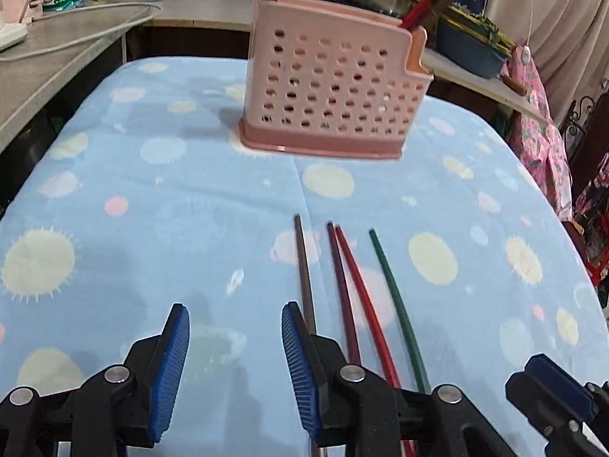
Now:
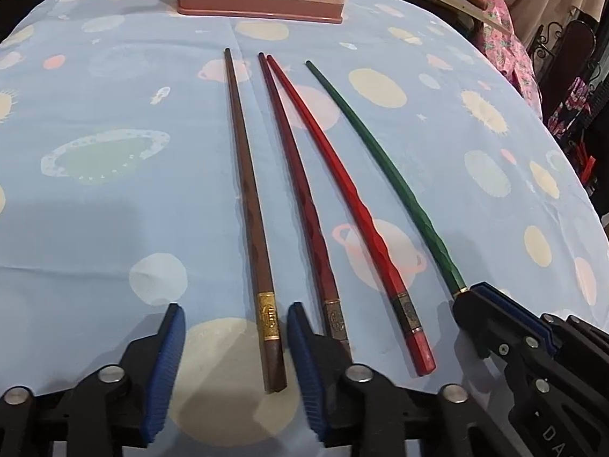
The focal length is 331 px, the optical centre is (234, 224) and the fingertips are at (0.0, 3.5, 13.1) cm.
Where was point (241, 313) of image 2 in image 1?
out of view
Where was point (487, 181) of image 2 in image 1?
[514, 349]
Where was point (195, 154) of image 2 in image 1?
[270, 362]
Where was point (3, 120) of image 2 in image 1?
[68, 280]
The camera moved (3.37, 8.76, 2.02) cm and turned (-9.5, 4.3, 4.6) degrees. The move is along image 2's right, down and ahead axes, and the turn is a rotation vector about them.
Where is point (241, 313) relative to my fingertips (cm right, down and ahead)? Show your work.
Match in image 1: out of view, so can't triangulate
Depth by eye ≈ 13.2 cm
Right of the camera = (x - centre x) × depth / focal length = (241 - 234) × 13.2 / 331 = 0.3 cm
Down from the camera = (y - centre y) × depth / focal length = (313 - 224) × 13.2 / 331 = 3.5 cm
From the fingertips = (right, down, depth) - fingertips = (0.3, 3.5, 13.2) - (0.0, 3.5, 13.1) = (0.3, 0.0, 0.1) cm
Between the fingers? yes
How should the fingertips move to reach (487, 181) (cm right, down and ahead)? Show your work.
Match in image 1: (514, 349)
Lens distortion: too large to triangulate
Depth by eye ≈ 19.6 cm
Right of the camera ≈ 19.3 cm
Down from the camera ≈ -3.3 cm
From the fingertips = (right, down, depth) - fingertips = (19.3, -3.3, 19.6) - (0.0, 3.5, 13.1) = (19.3, -6.8, 6.5) cm
Between the fingers? no
